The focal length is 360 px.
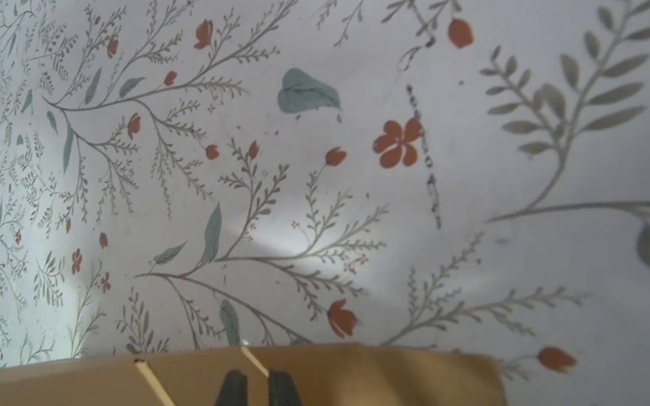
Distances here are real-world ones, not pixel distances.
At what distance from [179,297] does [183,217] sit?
39 mm

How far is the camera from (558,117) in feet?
0.359

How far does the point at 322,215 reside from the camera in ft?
0.463

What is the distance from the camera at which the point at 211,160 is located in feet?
0.575

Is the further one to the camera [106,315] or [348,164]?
[106,315]

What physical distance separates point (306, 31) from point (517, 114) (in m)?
0.087

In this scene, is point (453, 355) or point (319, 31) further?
point (319, 31)

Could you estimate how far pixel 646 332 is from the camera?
0.321ft

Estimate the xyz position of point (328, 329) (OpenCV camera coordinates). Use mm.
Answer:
(0, 43, 135)

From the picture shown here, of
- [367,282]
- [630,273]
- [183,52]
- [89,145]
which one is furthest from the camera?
[89,145]

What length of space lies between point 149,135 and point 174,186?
43 mm

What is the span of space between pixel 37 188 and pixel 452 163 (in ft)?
1.127

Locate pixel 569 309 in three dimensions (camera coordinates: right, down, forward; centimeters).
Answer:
(6.0, 2.5, 10.5)

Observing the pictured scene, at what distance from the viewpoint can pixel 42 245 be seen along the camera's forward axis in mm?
268

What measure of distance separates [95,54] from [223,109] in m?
0.167

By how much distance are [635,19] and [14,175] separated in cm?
45.7

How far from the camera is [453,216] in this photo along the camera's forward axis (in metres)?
0.119

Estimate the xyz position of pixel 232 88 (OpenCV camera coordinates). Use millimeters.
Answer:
(-47, -54, 172)

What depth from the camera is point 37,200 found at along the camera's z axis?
28.2 centimetres

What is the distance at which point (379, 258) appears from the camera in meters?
0.129

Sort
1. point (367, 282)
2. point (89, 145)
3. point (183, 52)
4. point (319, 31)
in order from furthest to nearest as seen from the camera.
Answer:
point (89, 145) > point (183, 52) > point (319, 31) > point (367, 282)

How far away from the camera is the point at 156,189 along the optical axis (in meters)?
0.196

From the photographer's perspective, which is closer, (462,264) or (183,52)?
(462,264)
